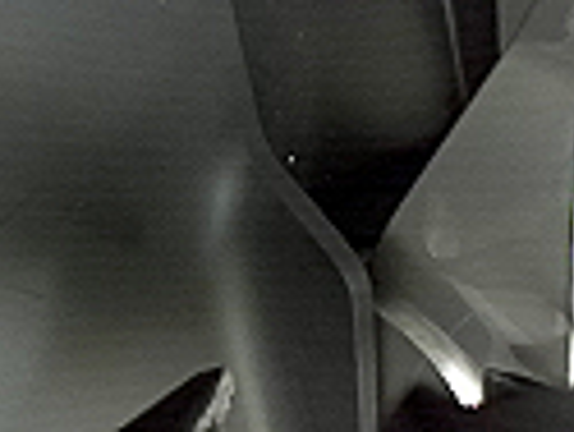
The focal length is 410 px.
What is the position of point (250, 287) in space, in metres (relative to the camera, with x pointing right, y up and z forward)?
(-0.014, -0.028, 0.159)

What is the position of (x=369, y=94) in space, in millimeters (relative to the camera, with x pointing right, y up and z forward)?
(47, 70, 238)

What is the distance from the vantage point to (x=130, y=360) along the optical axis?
0.143m

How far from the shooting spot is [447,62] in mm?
273

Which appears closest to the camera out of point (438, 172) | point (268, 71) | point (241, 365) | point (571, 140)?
point (571, 140)

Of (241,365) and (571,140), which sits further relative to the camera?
(241,365)

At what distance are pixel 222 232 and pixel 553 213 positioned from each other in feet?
0.351

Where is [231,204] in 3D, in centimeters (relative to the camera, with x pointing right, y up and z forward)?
(-2.1, 0.4, 15.5)

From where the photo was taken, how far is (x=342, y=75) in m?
0.227

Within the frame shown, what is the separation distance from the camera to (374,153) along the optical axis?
0.797ft

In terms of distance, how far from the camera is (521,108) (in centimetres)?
11.8

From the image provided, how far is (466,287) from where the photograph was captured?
140 millimetres

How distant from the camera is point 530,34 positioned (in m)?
0.112

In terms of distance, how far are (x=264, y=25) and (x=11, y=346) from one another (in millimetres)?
168

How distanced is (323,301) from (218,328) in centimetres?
4.4

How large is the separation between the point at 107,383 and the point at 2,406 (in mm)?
31

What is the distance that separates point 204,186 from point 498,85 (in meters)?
0.100

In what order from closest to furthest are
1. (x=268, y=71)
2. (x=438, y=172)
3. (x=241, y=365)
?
1. (x=438, y=172)
2. (x=241, y=365)
3. (x=268, y=71)

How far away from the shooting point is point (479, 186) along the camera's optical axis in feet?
0.425

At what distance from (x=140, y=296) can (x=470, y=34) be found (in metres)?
0.256

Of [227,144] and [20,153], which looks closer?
[20,153]

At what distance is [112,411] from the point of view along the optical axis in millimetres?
141

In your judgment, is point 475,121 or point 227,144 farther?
point 227,144
